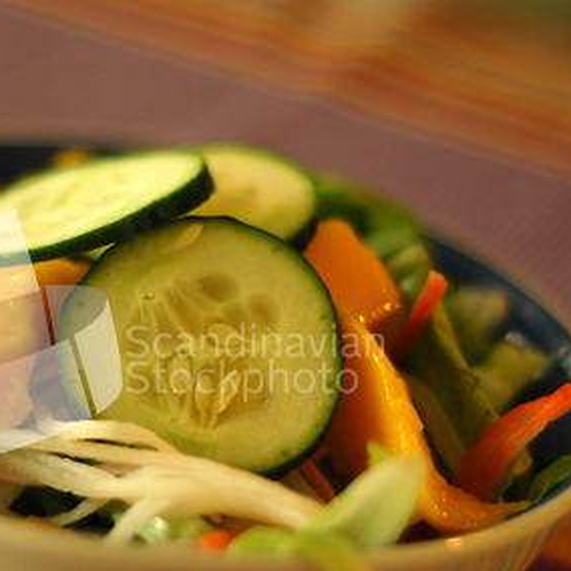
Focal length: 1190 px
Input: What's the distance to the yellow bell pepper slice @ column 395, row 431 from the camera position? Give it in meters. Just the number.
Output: 0.206
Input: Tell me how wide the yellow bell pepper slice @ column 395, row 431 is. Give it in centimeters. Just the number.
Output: 1.7
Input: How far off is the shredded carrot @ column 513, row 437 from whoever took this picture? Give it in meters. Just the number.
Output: 0.218
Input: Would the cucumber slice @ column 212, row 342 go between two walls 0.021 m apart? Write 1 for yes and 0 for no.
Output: 0
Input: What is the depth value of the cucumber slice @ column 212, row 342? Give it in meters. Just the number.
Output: 0.211
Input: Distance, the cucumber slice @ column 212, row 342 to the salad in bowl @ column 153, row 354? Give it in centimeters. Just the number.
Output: 1.1
